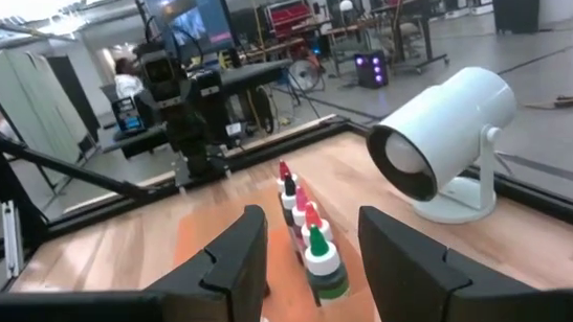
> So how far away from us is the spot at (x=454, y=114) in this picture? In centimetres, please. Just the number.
38
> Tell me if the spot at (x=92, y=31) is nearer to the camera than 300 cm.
No.
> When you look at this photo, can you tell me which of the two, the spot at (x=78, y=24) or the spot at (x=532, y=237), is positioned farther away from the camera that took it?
spot at (x=78, y=24)
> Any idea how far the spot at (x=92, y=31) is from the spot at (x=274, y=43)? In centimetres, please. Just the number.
242
